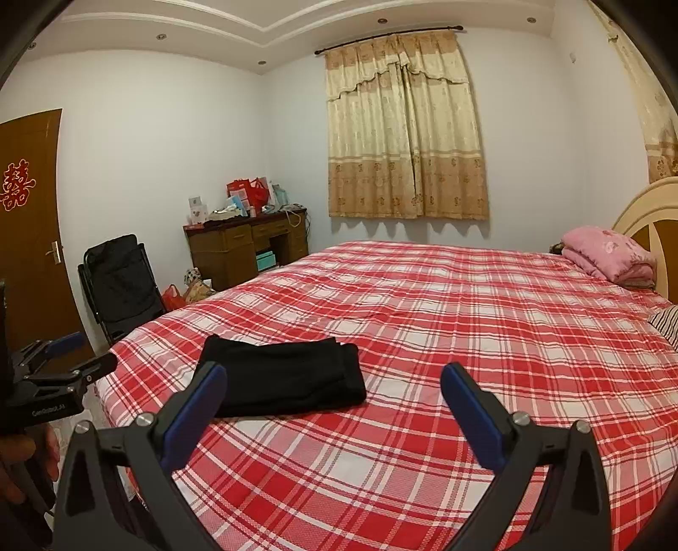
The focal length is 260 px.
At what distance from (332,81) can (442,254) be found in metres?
2.183

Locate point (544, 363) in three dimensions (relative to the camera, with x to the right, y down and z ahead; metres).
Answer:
(0.405, 0.138, 0.352)

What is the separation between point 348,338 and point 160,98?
267.3 cm

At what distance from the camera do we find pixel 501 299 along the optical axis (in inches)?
24.89

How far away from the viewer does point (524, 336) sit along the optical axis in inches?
17.46

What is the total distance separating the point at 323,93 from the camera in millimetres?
2179

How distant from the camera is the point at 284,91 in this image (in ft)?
7.747

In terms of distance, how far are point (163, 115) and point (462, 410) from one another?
9.028 feet

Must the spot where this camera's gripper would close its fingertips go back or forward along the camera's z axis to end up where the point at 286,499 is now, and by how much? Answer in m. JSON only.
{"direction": "forward", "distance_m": 0.091}

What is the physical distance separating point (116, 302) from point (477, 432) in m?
2.014

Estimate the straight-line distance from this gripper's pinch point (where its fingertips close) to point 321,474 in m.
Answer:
0.221

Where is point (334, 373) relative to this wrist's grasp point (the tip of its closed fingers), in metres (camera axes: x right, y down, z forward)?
(0.006, 0.089, 0.246)

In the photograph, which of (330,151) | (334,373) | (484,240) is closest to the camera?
(334,373)

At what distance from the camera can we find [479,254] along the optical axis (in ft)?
3.794

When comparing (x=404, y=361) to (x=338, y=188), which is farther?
(x=338, y=188)

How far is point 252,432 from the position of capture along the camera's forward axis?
0.317 m

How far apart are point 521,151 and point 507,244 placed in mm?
841

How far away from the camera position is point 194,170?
2032 mm

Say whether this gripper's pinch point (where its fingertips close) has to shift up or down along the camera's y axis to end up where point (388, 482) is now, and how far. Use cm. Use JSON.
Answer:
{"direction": "down", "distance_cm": 18.2}

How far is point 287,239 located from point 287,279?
1707mm

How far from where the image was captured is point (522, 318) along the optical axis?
0.517m

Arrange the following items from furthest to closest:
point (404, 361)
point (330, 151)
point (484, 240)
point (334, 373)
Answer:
point (330, 151), point (484, 240), point (404, 361), point (334, 373)

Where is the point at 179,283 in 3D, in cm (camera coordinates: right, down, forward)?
(-135.0, -5.5, 204.7)

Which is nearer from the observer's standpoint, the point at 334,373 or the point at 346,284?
the point at 334,373

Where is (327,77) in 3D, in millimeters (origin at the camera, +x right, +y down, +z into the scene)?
(-31, -2197, 2020)

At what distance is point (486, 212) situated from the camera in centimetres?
182.8

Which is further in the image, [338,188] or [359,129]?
[338,188]
